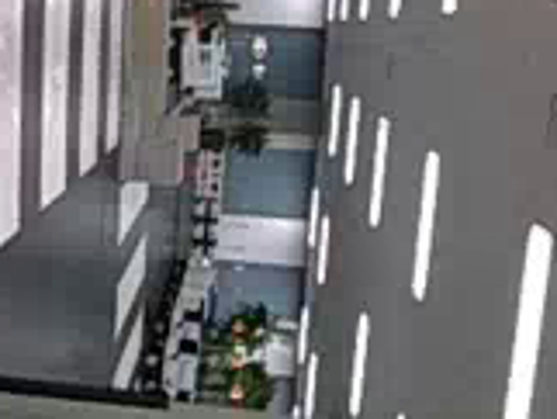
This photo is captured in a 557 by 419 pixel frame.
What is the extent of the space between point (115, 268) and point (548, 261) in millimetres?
3783

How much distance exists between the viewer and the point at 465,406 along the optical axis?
5.393 m

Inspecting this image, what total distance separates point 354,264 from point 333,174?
2691mm

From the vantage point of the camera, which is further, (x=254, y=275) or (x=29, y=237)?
(x=254, y=275)

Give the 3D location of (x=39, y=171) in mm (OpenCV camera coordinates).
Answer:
(-1277, -198, 3874)

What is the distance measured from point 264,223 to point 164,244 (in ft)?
13.289

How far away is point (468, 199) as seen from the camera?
557.9 centimetres

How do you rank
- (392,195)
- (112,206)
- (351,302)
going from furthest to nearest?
1. (351,302)
2. (392,195)
3. (112,206)

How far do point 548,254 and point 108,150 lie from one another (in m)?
3.220

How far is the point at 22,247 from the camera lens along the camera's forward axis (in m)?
3.716

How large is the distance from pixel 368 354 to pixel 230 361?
8.891 ft

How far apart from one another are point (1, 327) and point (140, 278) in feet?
15.812

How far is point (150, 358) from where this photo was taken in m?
9.044

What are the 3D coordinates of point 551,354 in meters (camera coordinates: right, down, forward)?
(1.307, 0.704, 4.070)

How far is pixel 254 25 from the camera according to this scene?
13636mm

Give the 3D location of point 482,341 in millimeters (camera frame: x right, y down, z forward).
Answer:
(1237, 812, 5105)

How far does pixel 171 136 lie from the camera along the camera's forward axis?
285.49 inches

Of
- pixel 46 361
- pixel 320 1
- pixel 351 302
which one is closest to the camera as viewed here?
pixel 46 361

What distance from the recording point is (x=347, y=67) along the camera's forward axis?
11.564 metres

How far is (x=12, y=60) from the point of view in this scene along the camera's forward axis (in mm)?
3264

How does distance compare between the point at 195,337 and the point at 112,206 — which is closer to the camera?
the point at 112,206

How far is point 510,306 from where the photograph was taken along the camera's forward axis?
469.7 centimetres

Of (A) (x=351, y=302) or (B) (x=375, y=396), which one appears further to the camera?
(A) (x=351, y=302)
